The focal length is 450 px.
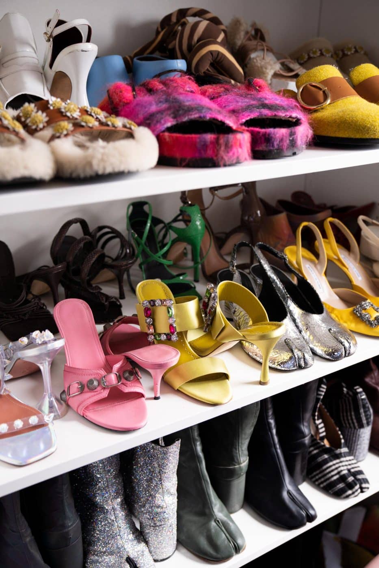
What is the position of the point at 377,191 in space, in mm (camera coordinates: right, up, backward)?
(516, 254, -1222)

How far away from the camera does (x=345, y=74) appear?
3.64ft

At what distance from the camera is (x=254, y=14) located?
3.64ft

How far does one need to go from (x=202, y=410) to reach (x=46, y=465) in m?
0.23

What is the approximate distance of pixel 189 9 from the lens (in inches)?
35.9

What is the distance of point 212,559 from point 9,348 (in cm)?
51

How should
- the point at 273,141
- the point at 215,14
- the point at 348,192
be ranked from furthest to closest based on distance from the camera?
the point at 348,192 > the point at 215,14 > the point at 273,141

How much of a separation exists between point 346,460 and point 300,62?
3.06 feet

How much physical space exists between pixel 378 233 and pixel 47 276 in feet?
2.68

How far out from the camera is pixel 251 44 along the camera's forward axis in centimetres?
96

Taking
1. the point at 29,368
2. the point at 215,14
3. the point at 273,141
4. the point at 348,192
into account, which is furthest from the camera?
the point at 348,192

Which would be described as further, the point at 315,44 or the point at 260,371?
the point at 315,44

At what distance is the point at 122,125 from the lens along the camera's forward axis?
576 mm

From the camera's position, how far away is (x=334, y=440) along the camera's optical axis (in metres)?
1.03

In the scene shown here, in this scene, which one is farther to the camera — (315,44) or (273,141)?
(315,44)

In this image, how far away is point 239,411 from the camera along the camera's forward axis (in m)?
0.79

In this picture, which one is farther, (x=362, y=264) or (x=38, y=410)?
(x=362, y=264)

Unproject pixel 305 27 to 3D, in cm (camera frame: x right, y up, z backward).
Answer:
(31, 69, -120)

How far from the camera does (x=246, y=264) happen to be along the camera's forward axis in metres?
1.12

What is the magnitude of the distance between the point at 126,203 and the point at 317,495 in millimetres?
802

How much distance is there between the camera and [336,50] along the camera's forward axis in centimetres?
111

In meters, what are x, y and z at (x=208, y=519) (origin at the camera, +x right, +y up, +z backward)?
(0.03, -0.42, -0.80)

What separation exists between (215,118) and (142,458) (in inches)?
21.7
